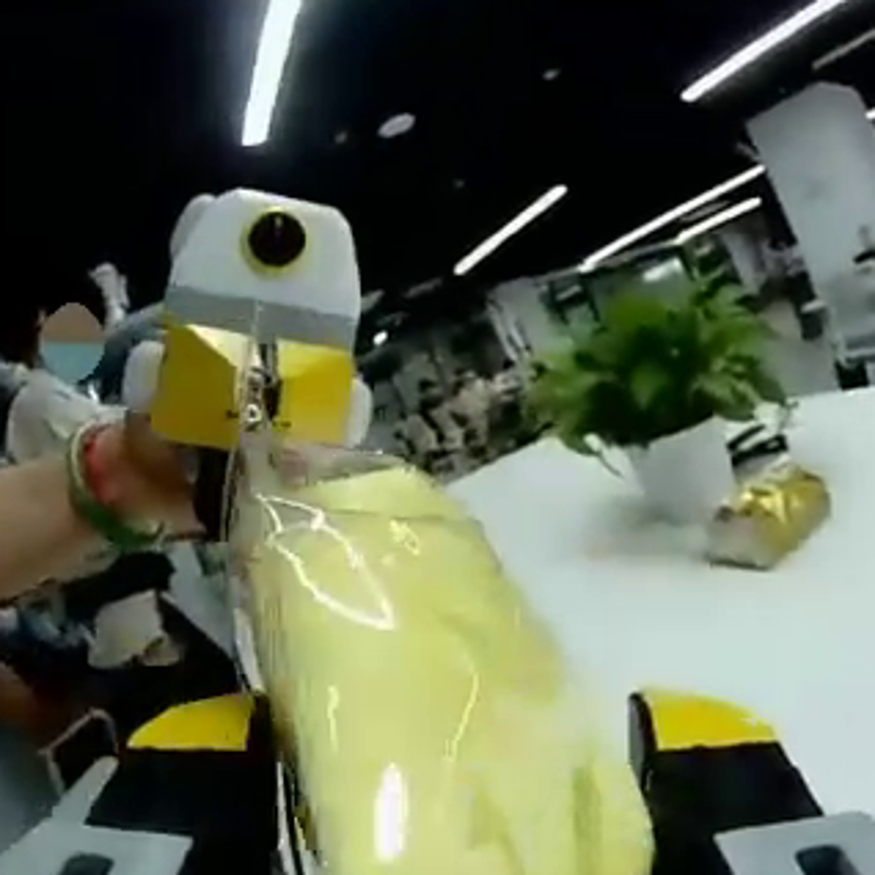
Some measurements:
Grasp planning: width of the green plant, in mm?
Around 188 mm across.

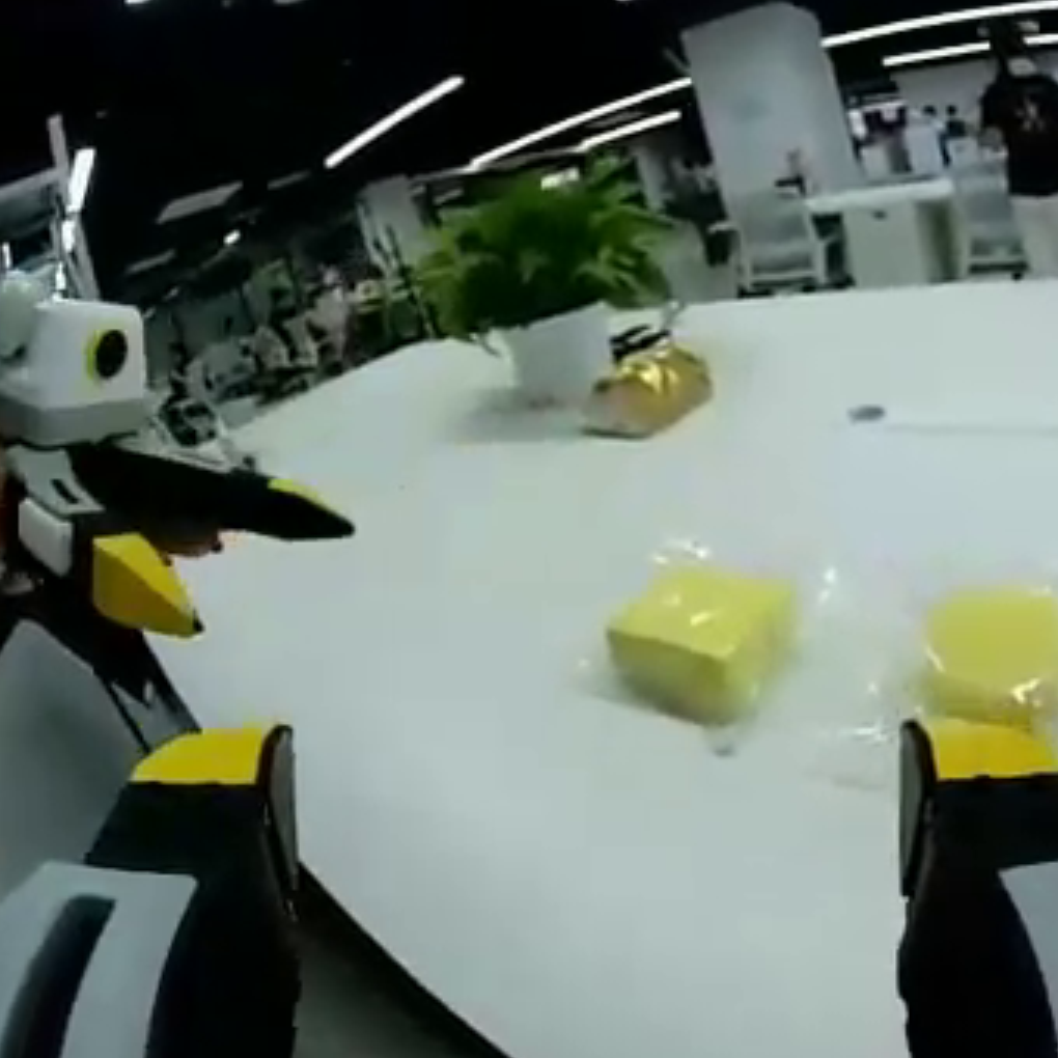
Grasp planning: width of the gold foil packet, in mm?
Around 89 mm across.

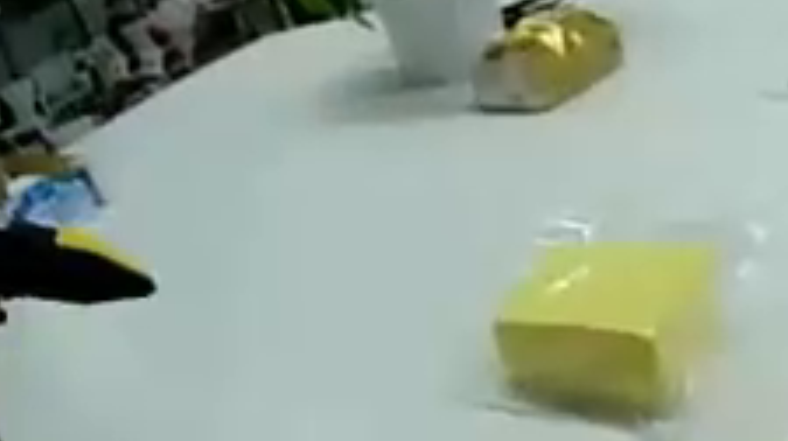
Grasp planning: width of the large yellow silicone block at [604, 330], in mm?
Around 99 mm across.

